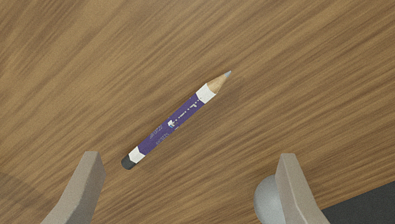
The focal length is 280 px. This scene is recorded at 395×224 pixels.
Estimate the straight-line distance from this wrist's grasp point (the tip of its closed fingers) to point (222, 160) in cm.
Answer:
7.6

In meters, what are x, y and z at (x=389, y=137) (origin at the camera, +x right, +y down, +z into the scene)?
(0.125, 0.017, 0.184)

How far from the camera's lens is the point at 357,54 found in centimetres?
14.7

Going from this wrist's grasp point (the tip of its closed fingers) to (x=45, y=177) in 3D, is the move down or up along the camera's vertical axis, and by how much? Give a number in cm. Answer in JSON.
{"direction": "down", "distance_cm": 2.5}

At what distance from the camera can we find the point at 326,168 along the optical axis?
0.664ft

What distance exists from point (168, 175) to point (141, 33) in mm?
108

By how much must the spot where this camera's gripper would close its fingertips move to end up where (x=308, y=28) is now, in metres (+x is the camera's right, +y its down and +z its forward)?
(0.057, -0.064, 0.014)

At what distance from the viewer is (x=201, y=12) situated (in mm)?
133

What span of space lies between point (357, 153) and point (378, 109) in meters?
0.04

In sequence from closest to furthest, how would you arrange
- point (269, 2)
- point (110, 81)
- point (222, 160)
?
point (269, 2)
point (110, 81)
point (222, 160)

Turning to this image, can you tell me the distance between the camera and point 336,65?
151 millimetres

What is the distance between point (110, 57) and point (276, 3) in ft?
0.28

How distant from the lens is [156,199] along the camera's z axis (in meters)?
0.22

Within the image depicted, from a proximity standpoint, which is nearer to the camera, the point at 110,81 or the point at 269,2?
the point at 269,2

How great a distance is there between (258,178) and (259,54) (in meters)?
0.10

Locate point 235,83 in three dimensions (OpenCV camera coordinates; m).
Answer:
(0.021, -0.016, 0.157)

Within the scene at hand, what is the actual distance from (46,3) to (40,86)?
0.05 metres

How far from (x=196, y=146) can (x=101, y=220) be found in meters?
0.12

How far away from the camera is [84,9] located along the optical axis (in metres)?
0.13

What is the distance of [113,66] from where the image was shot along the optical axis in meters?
0.15

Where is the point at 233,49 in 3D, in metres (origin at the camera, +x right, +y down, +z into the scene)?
(0.018, -0.032, 0.145)

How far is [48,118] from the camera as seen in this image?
0.17 m

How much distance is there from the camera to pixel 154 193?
0.718ft

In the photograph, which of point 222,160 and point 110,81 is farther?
point 222,160

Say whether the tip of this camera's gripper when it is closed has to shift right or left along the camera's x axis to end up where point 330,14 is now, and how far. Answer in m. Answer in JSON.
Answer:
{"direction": "right", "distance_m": 0.066}

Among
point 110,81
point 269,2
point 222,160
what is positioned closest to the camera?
point 269,2
